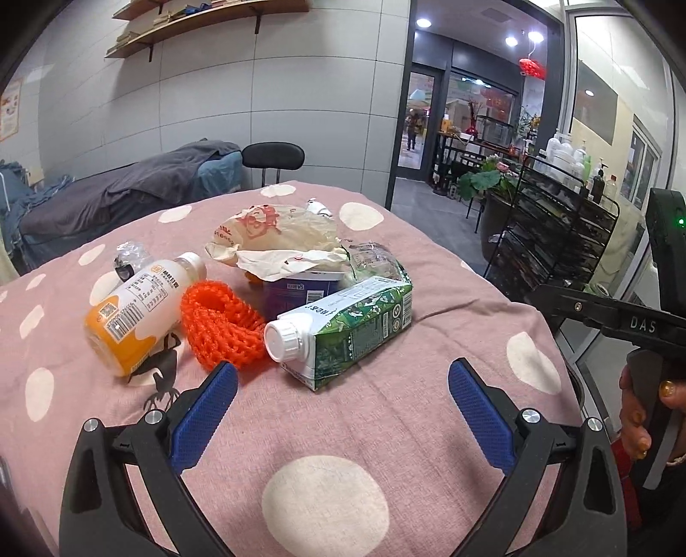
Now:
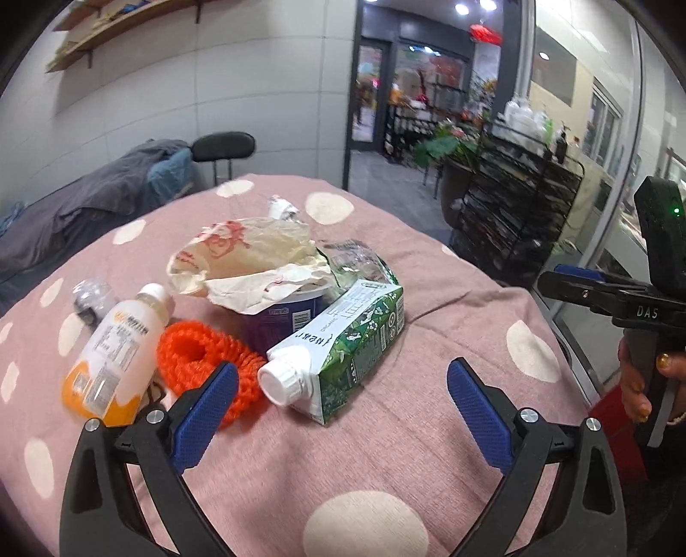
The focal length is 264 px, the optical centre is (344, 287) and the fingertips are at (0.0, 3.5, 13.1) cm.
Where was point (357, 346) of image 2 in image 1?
[358, 323]
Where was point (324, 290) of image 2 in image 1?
[339, 275]
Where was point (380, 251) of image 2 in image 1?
[401, 258]
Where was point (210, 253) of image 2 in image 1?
[246, 232]
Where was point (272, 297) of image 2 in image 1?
[290, 269]
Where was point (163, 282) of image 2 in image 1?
[199, 253]
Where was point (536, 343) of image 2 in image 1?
[537, 356]
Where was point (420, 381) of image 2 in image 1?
[414, 370]
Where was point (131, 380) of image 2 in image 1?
[153, 321]
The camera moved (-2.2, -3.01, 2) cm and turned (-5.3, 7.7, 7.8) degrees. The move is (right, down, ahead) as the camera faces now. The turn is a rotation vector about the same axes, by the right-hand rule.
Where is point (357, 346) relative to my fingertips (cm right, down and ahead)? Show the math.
Match in image 1: (358, 323)
Lens distortion: small
With the camera's turn undone = (358, 323) rotated by (5.3, -7.7, -7.8) degrees = (326, 299)
Shift in y = 299 - 346 = -47 px
Pixels from centre = 299 - 287 = 12 px
Depth = (focal length × move down - pixels from centre × move ahead) / shift = (264 × (-3.01) - 12 × 2) / (-47) = (-794.64 - 24) / (-47) = -818.64 / (-47) = 17.4 cm
Right of the camera = (x - centre x) × depth / focal length = (357 - 344) × 17.4 / 264 = 0.9 cm
Down from the camera = (y - centre y) × depth / focal length = (346 - 287) × 17.4 / 264 = 3.9 cm
From the fingertips = (right, down, depth) - fingertips = (0.9, 3.9, 17.4) - (0.0, 3.5, 13.1) = (0.9, 0.4, 4.3) cm
Would closing now pinch that exact spot? no
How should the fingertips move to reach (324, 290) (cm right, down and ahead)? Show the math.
Match in image 1: (339, 275)
Lens distortion: small
With the camera's turn undone = (339, 275) rotated by (5.3, -7.7, -7.8) degrees = (300, 253)
Shift in y = 253 - 290 = -37 px
Pixels from centre = 253 - 287 = -34 px
Depth = (focal length × move down - pixels from centre × move ahead) / shift = (264 × (-3.01) - (-34) × 2) / (-37) = (-794.64 - (-68)) / (-37) = -726.64 / (-37) = 19.6 cm
Right of the camera = (x - centre x) × depth / focal length = (324 - 344) × 19.6 / 264 = -1.5 cm
Down from the camera = (y - centre y) × depth / focal length = (290 - 287) × 19.6 / 264 = 0.2 cm
From the fingertips = (right, down, depth) - fingertips = (-1.5, 0.2, 19.6) - (0.0, 3.5, 13.1) = (-1.5, -3.3, 6.5) cm
Would closing now pinch that exact spot? no
